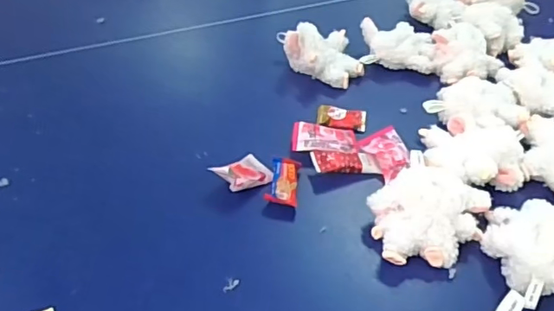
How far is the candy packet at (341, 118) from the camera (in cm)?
69.5
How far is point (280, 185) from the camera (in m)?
0.596
